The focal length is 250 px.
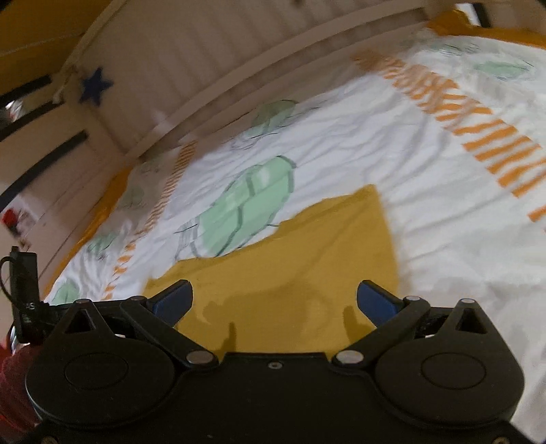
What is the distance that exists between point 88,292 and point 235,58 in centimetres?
105.5

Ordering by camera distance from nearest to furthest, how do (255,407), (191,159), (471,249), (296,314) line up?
(255,407), (471,249), (296,314), (191,159)

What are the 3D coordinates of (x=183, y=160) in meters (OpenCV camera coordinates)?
(-0.379, -0.263, 0.977)

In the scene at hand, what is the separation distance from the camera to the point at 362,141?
14.50 inches

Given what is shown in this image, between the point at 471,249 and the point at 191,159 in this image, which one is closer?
the point at 471,249

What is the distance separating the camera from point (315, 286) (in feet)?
0.704

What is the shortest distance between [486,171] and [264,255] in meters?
0.266

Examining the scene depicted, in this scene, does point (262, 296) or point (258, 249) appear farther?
point (258, 249)

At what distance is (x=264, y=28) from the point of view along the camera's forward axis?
0.837 m

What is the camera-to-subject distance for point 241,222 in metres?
0.409

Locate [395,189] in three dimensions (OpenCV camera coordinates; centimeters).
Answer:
(13.1, -3.8, 25.7)

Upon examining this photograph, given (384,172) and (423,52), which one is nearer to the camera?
(384,172)

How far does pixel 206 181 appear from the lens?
697mm

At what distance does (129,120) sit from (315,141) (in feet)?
3.824

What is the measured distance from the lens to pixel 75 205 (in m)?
0.897

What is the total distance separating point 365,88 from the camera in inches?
20.93

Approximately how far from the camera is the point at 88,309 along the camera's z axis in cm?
6.6

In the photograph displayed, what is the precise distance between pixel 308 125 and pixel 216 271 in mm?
379

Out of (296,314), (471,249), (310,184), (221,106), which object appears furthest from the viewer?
(221,106)

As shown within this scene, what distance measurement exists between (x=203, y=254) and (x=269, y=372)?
0.381m

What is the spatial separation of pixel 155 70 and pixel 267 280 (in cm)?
120.3

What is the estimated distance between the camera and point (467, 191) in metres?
0.194

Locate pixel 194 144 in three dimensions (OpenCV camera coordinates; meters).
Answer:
(-0.352, -0.340, 1.022)
